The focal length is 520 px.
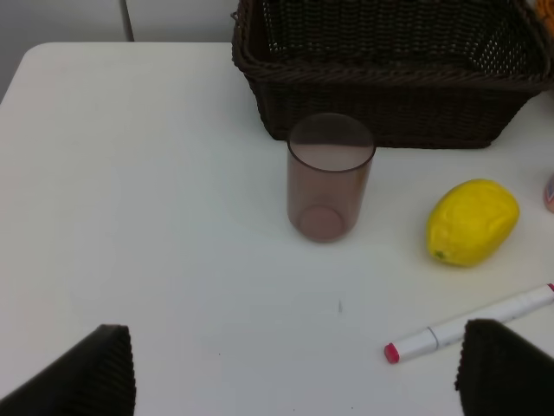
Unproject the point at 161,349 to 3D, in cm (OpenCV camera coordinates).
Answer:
(-8.9, 10.2, 38.9)

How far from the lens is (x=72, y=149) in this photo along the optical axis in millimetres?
524

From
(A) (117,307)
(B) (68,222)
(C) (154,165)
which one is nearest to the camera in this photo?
(A) (117,307)

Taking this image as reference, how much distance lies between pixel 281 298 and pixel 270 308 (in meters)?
0.013

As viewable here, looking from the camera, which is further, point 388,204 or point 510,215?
point 388,204

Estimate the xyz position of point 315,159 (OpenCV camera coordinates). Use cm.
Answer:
(2.5, -3.9, 39.4)

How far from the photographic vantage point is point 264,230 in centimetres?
46.4

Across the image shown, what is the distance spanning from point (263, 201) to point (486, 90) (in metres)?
0.216

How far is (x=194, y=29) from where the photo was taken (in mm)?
666

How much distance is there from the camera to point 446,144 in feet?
1.731

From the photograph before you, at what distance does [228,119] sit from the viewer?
1.836 ft

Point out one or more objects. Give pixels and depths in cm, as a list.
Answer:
- brownish cup (329,178): 38.2 cm
- deep dark basket (389,96): 46.9 cm

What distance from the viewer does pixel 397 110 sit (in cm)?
48.6

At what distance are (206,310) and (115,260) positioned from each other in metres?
0.092

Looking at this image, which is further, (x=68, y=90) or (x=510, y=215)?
(x=68, y=90)

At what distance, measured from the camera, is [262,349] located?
15.37 inches

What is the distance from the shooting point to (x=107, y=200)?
0.482 metres

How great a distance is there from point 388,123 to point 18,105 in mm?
388
